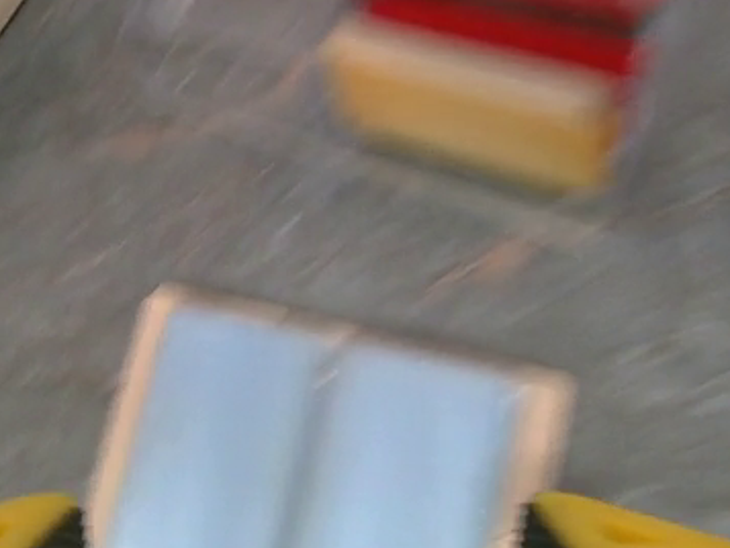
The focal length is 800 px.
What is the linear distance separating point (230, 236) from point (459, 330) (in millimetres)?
98

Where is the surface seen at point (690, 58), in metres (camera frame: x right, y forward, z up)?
(0.108, 0.271, 0.072)

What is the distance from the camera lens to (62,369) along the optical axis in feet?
1.059

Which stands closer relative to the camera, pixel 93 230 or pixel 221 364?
pixel 221 364

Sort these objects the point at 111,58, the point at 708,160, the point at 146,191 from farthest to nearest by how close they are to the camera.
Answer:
the point at 111,58, the point at 146,191, the point at 708,160

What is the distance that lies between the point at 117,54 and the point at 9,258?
10.4 cm

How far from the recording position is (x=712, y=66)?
268mm

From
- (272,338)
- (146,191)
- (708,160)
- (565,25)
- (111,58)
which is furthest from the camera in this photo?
(111,58)

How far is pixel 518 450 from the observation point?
10.14 inches

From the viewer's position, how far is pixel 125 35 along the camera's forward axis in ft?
1.150

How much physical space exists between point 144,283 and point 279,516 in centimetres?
10.9

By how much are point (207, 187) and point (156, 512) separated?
126 millimetres

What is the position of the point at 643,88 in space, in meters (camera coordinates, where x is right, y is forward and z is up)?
(0.093, 0.274, 0.063)

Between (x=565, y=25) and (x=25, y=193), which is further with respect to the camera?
(x=25, y=193)

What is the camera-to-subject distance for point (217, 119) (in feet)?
1.065

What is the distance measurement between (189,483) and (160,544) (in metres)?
0.024

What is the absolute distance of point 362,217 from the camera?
29.6cm

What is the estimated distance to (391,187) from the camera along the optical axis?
295mm

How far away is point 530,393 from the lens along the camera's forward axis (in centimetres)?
26.2

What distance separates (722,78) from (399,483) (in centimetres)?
16.8

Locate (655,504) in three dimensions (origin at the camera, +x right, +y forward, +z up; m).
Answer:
(0.085, 0.247, -0.068)

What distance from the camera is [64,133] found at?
35.0 centimetres

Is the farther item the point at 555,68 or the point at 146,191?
the point at 146,191
